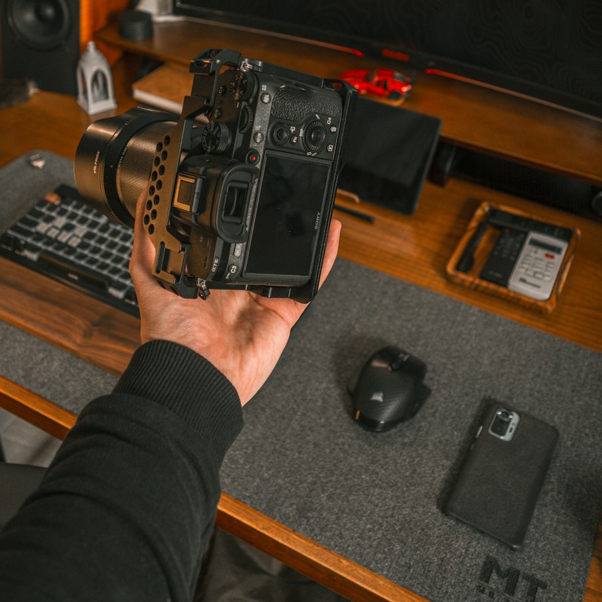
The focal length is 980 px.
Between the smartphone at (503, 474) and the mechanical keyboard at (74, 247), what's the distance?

About 22.1 in.

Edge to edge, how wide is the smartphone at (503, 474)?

About 3.2 in.

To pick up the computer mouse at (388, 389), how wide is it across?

About 3.5 in.

